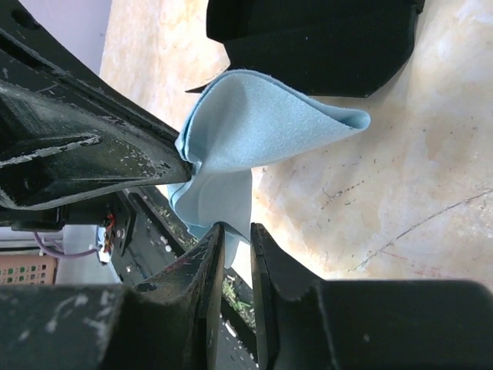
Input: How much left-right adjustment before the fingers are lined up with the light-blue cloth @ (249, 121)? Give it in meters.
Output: Roughly 0.005 m right for the light-blue cloth @ (249, 121).
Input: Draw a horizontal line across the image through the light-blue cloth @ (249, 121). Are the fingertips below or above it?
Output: The fingertips appear below the light-blue cloth @ (249, 121) in the image.
